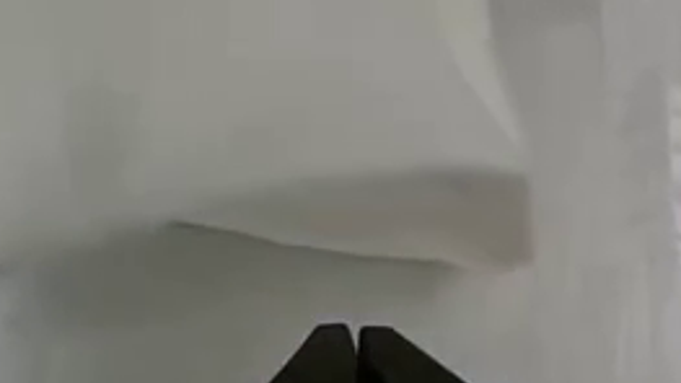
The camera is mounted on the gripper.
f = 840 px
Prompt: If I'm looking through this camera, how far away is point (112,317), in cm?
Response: That's 15.9 cm.

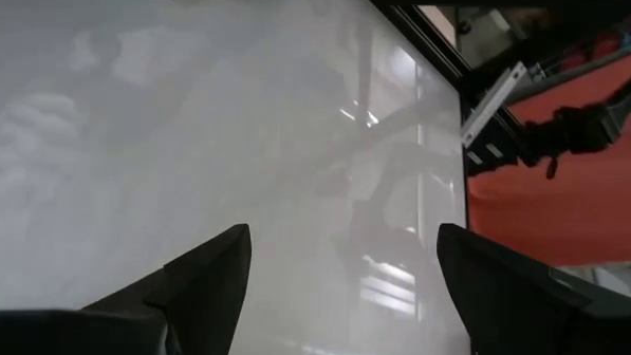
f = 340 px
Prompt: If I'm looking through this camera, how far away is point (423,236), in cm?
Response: That's 41.7 cm.

